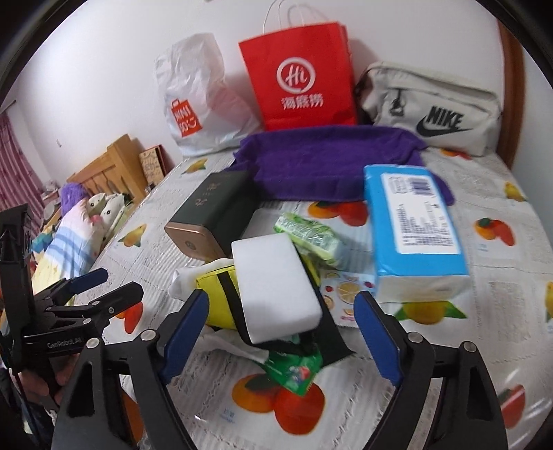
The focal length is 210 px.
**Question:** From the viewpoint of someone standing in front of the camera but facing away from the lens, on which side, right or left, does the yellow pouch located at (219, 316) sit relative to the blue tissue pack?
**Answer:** Left

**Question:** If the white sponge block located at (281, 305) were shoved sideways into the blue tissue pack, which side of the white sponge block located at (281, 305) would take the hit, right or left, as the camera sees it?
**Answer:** Right

